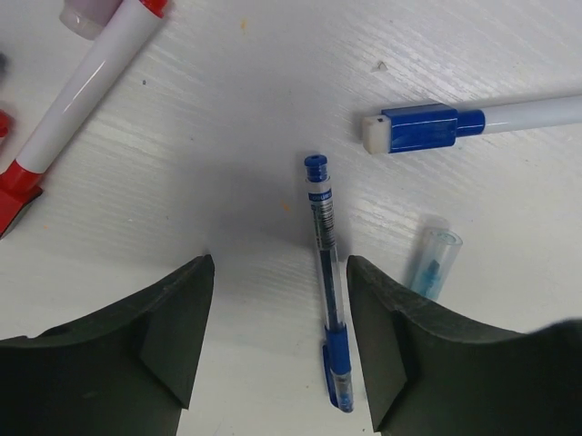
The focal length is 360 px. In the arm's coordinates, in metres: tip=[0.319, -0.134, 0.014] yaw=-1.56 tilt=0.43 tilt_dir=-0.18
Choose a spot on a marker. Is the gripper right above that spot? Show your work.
Marker: pixel (136, 20)
Going straight down, the gripper lands at: (279, 258)
Error right in the picture: about -0.039 m
Error up in the picture: about 0.088 m
Picture right, in the arm's axes = (cos(yaw), sin(yaw)) = (cos(-1.56), sin(-1.56)) = (0.011, -1.000)
Picture up, in the arm's axes = (-sin(yaw), cos(yaw)) = (1.000, 0.011)
Move = error right * picture right + error up * picture up = -0.039 * (0.011, -1.000) + 0.088 * (1.000, 0.011) = (0.088, 0.040) m
Goal = tip + move = (0.319, -0.134) + (0.088, 0.040) = (0.407, -0.094) m
Distance to move = sqrt(0.088^2 + 0.040^2) = 0.097 m
Lined up (within 0.02 m)? 0.097 >= 0.02, so no
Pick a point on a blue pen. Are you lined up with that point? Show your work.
Blue pen: pixel (336, 350)
Going straight down, the gripper lands at: (279, 258)
Error right in the picture: about 0.026 m
Error up in the picture: about -0.050 m
Picture right, in the arm's axes = (cos(yaw), sin(yaw)) = (cos(-1.56), sin(-1.56)) = (0.011, -1.000)
Picture up, in the arm's axes = (-sin(yaw), cos(yaw)) = (1.000, 0.011)
Move = error right * picture right + error up * picture up = 0.026 * (0.011, -1.000) + (-0.050) * (1.000, 0.011) = (-0.050, -0.027) m
Goal = tip + move = (0.319, -0.134) + (-0.050, -0.027) = (0.269, -0.161) m
Distance to move = sqrt((-0.050)^2 + (-0.027)^2) = 0.057 m
Lined up (within 0.02 m)? 0.057 >= 0.02, so no
